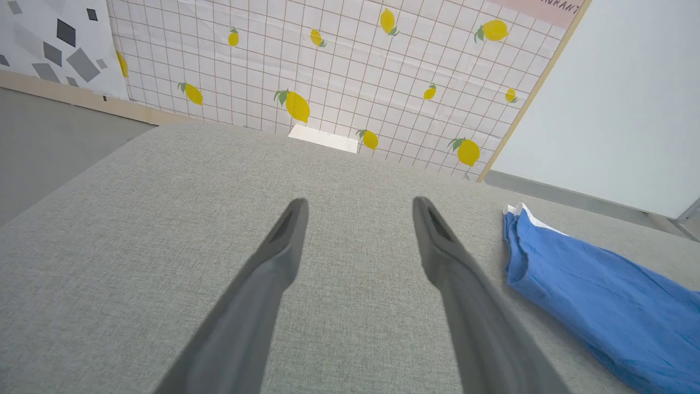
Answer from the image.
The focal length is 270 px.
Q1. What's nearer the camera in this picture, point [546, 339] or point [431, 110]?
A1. Point [546, 339]

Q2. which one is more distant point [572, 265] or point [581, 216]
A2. Point [581, 216]

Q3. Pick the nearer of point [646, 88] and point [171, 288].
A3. Point [171, 288]

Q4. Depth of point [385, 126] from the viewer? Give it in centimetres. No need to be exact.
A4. 86cm

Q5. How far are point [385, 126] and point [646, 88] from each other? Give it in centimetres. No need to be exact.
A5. 95cm

